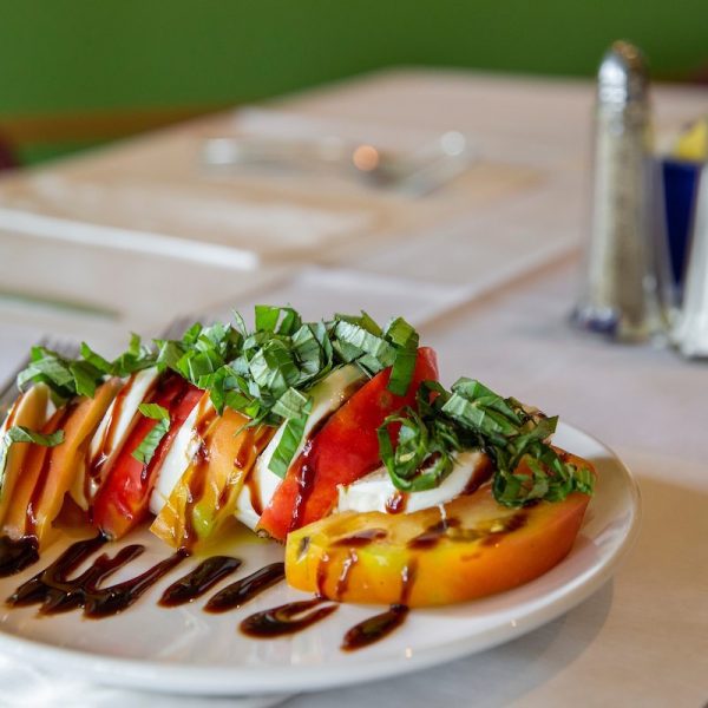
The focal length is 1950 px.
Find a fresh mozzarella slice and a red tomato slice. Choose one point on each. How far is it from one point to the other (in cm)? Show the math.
Fresh mozzarella slice: at (319, 412), depth: about 53.4 cm
Red tomato slice: at (339, 451), depth: about 53.3 cm
Offset across the image: about 1.2 cm
Depth offset = 53.4 - 53.3 = 0.1 cm
Total distance = sqrt(offset across the image^2 + depth offset^2) = sqrt(1.2^2 + 0.1^2) = 1.2 cm
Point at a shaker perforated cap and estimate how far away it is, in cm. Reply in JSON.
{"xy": [623, 76], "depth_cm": 74.6}
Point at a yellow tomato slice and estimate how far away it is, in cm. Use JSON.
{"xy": [432, 550], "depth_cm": 50.3}
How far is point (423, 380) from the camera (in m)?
0.548
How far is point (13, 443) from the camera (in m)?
0.552
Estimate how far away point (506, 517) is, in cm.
51.4
